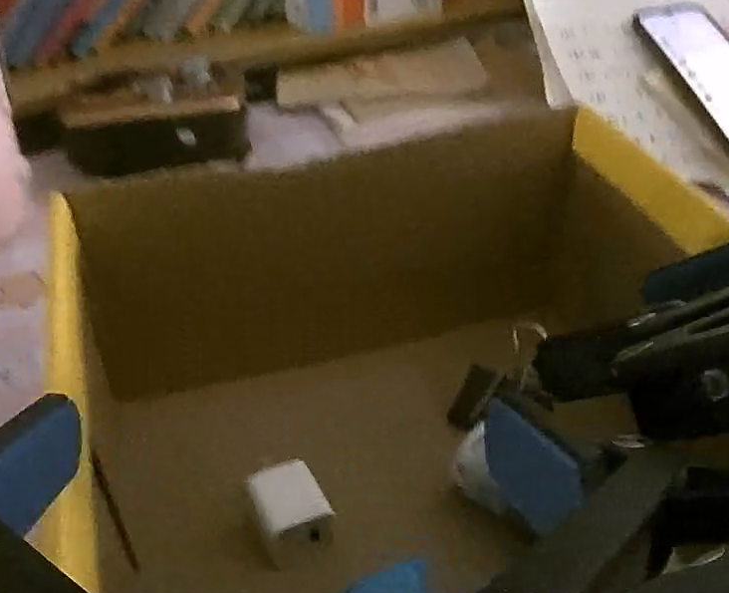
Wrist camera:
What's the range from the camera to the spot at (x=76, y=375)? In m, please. 0.214 m.
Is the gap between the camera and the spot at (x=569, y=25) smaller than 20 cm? Nope.
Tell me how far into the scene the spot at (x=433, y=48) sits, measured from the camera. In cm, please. 67.2 cm.
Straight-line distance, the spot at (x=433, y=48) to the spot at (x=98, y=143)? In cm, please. 33.8 cm.
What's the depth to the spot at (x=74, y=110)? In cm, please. 48.1 cm.
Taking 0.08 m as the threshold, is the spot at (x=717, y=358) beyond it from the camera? Yep.
